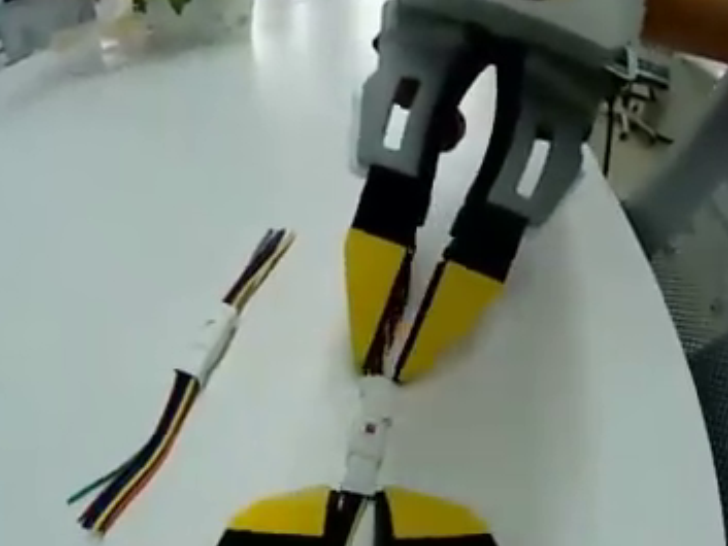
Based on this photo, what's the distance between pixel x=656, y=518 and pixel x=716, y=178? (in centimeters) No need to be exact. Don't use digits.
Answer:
twenty-two centimetres
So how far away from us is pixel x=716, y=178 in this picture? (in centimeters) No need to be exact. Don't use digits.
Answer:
twenty-one centimetres
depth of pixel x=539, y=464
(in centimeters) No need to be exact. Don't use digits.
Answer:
thirteen centimetres
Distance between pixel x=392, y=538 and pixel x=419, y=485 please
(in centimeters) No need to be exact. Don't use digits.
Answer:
five centimetres
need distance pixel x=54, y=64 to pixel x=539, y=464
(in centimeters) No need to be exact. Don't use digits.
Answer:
ninety-four centimetres
